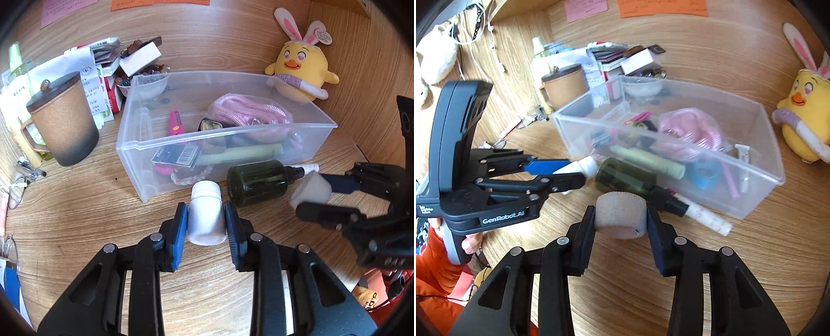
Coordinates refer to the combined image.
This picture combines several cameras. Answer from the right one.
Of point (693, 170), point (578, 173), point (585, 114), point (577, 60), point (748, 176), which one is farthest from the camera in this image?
point (577, 60)

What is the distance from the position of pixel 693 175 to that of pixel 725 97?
15.4 cm

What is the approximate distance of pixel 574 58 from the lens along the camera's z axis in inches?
10.56

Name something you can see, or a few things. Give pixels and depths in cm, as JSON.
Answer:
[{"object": "bin", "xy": [750, 204], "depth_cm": 10.9}, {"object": "beige bandage roll", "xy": [621, 215], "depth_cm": 10.1}]

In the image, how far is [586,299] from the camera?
0.354 ft

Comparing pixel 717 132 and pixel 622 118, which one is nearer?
pixel 717 132

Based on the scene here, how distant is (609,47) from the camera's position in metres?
0.253

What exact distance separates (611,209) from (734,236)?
0.129m

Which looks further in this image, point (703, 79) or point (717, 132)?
point (703, 79)

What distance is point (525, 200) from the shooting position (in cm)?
9.9

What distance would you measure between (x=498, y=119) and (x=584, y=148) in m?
0.341

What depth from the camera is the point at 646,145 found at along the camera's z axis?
5.42 inches

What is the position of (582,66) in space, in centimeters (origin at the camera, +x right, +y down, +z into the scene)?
(-8.3, -23.3, 29.2)

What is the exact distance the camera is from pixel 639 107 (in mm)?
291

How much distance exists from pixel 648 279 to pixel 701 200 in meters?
0.094

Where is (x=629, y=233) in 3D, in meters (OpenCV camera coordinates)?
(0.007, 0.044, 0.106)

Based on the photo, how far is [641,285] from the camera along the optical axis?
0.112m

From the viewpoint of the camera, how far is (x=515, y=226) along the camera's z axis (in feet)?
0.558
